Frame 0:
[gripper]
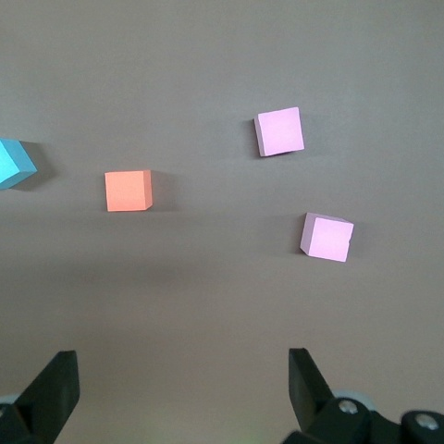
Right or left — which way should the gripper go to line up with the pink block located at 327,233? right
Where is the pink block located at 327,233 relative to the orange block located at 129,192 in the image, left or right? right
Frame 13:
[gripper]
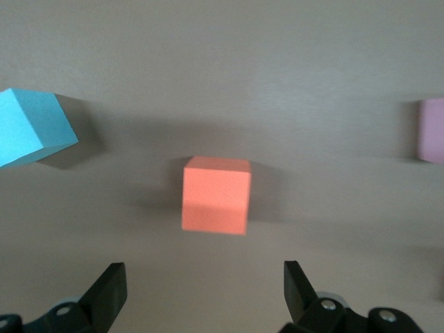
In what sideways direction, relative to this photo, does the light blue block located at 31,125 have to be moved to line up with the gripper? right
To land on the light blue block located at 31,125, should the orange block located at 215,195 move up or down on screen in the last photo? up
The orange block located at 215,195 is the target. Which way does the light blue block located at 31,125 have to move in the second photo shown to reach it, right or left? right
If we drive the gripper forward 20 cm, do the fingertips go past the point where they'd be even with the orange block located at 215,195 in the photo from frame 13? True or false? true
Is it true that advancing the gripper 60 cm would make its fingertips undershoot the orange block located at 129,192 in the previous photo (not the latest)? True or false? false
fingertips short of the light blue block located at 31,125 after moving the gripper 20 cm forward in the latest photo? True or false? false
